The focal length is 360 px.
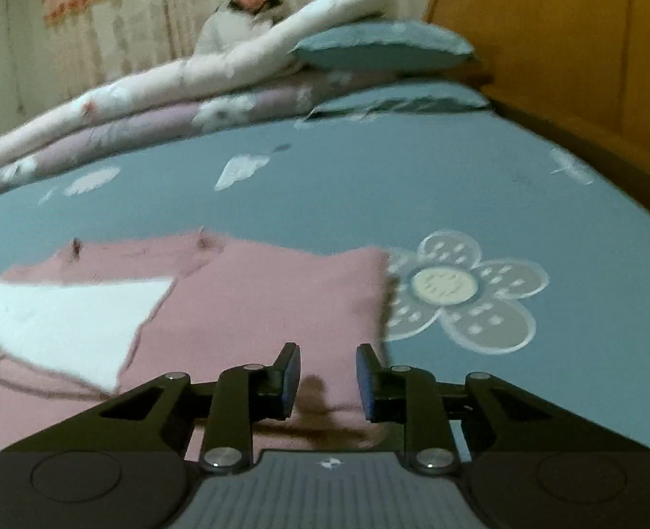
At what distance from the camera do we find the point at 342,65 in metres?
0.76

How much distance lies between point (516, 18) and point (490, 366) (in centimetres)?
76.1

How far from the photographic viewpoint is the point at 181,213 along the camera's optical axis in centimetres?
41.9

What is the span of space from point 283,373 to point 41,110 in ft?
10.18

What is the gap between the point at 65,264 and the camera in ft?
1.11

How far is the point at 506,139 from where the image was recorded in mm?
549

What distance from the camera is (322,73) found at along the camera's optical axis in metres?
0.80

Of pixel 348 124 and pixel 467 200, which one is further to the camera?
pixel 348 124

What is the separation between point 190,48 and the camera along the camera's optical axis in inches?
73.96

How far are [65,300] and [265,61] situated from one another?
0.71 metres

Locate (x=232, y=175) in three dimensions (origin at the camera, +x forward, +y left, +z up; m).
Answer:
(0.508, 0.135, 0.131)

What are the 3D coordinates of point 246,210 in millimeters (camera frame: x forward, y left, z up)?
(400, 89, 61)

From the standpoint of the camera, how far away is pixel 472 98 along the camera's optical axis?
0.74 metres

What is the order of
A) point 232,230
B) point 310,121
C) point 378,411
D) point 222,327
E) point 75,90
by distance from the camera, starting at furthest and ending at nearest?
point 75,90
point 310,121
point 232,230
point 222,327
point 378,411

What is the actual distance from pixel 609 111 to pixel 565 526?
56.0 cm

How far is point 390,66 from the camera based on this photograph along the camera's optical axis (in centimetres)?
75.9

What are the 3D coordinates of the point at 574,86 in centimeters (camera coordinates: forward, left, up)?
(42.9, -40.6, 29.2)

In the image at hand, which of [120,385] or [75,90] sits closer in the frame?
[120,385]

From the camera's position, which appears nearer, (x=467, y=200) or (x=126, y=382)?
(x=126, y=382)

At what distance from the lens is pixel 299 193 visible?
16.64 inches

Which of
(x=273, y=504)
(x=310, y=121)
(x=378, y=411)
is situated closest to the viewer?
(x=273, y=504)

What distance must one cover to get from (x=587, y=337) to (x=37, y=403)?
38.7 cm

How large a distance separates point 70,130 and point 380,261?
106.9 cm
